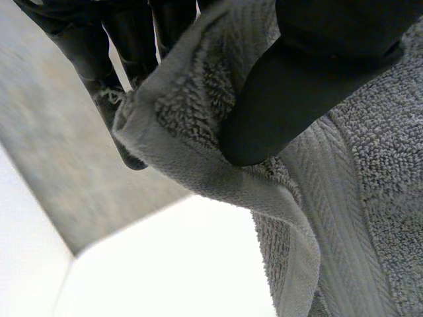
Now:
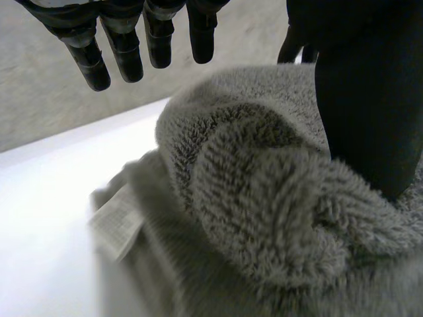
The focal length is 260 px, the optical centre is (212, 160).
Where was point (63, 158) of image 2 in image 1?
[201, 218]
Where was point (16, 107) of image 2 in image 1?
[160, 172]
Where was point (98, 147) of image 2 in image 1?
[229, 211]
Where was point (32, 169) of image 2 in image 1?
[176, 224]
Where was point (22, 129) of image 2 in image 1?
[161, 189]
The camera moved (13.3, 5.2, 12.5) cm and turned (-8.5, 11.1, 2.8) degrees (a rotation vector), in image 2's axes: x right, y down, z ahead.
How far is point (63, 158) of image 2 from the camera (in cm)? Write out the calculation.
Same point in image 1: (201, 218)
Lens distortion: small
Corrected for the turn = (201, 218) rotated by (8.5, -11.1, -2.8) degrees = (152, 181)
Shift in x = 152 - 63 = 89 px
Pixels from centre = 152 - 212 = -60 px
Depth = (focal length * move right - pixels from centre * move ahead) / shift = (260 * 13.3 - (-60) * 12.5) / 89 = (3458 - (-750)) / 89 = 4208 / 89 = 47.3 cm
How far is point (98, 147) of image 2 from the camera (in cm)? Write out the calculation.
Same point in image 1: (229, 211)
Lens distortion: small
Corrected for the turn = (229, 211) rotated by (8.5, -11.1, -2.8) degrees = (180, 172)
Shift in x = 180 - 98 = 82 px
Pixels from centre = 180 - 212 = -32 px
Depth = (focal length * move right - pixels from centre * move ahead) / shift = (260 * 13.3 - (-32) * 12.5) / 82 = (3458 - (-400)) / 82 = 3858 / 82 = 47.0 cm
